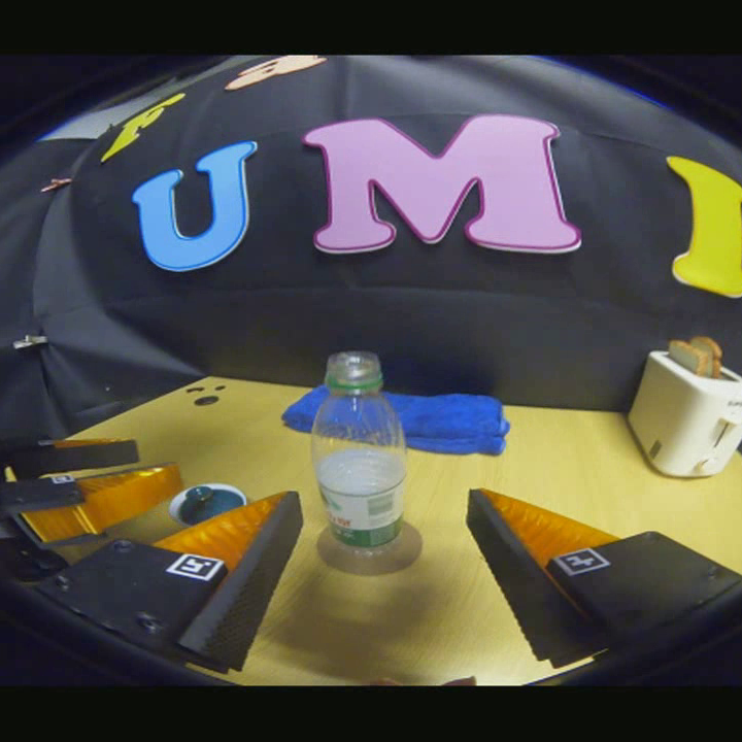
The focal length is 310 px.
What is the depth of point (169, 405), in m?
0.616
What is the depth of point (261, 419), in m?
0.543
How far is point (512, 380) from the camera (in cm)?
53.0
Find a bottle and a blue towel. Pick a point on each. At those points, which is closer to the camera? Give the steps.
Bottle: at (358, 441), depth ≈ 18.3 cm
Blue towel: at (453, 424), depth ≈ 45.8 cm
Depths: 18.3 < 45.8
Answer: bottle
